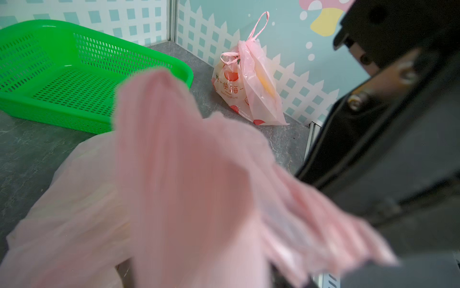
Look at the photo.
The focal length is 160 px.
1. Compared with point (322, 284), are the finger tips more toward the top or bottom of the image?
Top
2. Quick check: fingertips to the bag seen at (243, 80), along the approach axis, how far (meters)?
0.430 meters
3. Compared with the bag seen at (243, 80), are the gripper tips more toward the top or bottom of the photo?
Bottom
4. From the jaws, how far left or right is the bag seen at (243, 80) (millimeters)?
Right 33 millimeters
